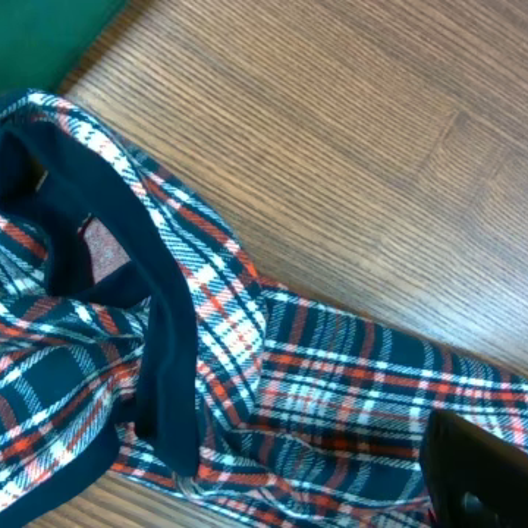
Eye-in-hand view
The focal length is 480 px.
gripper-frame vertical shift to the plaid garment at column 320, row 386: 3 inches down
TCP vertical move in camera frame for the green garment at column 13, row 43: up
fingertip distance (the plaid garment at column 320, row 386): 6 inches
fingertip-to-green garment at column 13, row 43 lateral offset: 3 inches to the left
